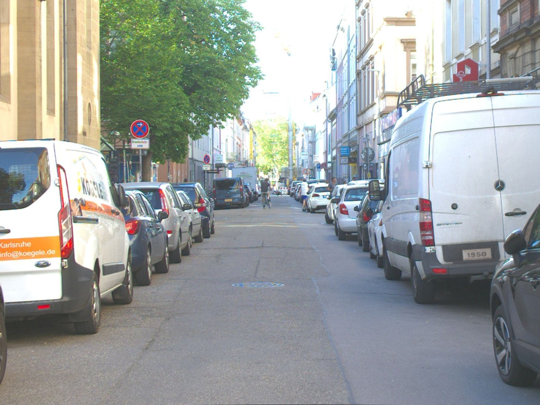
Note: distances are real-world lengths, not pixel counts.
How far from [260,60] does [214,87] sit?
2.82 m

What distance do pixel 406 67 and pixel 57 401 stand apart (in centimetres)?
5162

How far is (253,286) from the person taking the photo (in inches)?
671

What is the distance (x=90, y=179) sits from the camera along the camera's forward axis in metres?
11.6

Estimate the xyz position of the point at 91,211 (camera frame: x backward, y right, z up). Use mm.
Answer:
(-11334, -1746, -88)

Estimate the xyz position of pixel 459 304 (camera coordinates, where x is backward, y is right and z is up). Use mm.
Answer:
(-15158, 2486, -1328)

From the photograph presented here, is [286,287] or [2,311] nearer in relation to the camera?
[2,311]

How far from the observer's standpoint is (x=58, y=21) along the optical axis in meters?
35.5

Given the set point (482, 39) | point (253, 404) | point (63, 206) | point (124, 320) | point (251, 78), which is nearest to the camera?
point (253, 404)

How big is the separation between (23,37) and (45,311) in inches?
816

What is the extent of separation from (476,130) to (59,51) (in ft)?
78.0

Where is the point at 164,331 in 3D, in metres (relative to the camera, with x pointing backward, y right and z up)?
(-11.88, -1.08, -1.31)

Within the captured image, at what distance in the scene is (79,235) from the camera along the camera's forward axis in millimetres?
10887

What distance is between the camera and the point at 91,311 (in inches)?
444

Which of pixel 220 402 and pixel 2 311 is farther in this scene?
pixel 2 311

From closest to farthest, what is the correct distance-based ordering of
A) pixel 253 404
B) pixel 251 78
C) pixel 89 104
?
pixel 253 404 < pixel 89 104 < pixel 251 78

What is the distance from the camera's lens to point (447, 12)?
40.6 meters

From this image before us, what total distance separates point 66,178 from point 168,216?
8.33 meters

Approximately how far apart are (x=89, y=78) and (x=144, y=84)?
204 inches

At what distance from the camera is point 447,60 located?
40.6 m

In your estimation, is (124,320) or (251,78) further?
(251,78)

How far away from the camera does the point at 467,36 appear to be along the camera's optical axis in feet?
117

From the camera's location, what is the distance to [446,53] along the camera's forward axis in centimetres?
4053
